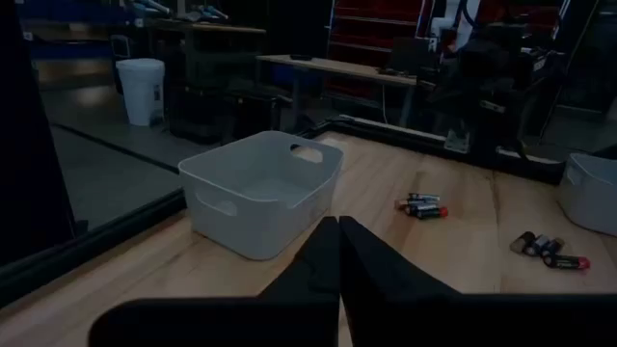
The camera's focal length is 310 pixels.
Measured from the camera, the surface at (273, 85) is 150.1 in away.
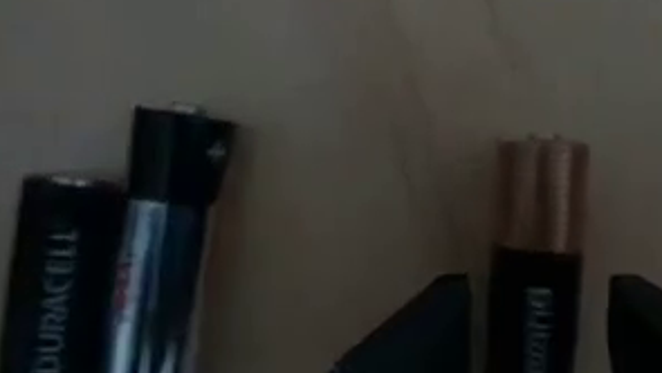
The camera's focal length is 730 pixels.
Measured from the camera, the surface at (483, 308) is 4.5 in away.
